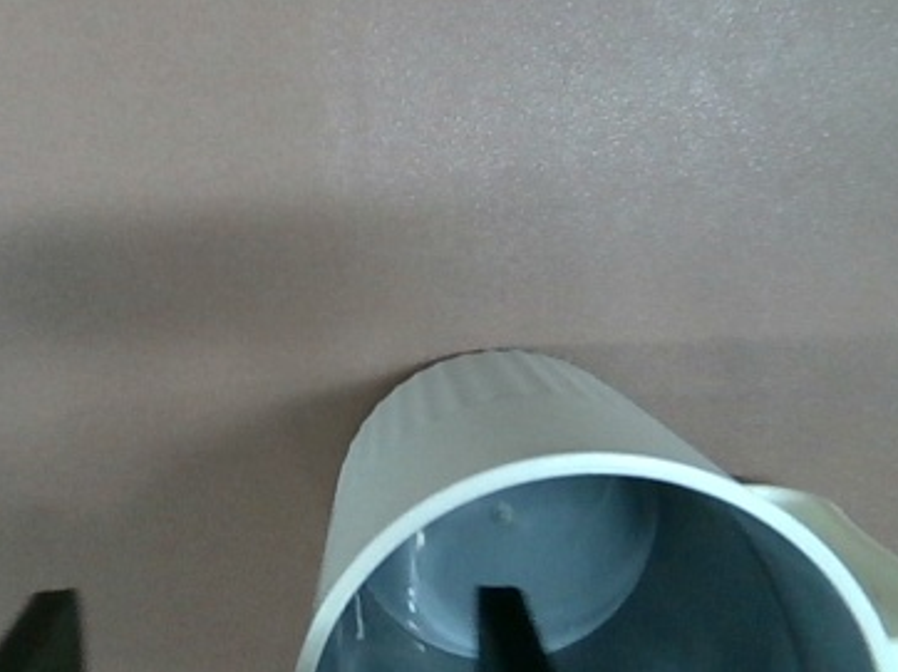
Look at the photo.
> Would the gripper have to move left or right to meet the cup @ (534,459)?
right
> depth of the cup @ (534,459)
Measure in mm. No need to be exact. Digits only.
130
> How far above or below the gripper's pointing line is the cup @ (534,459) in the wrist camera image? Measure in mm. No need to be exact.
up 39
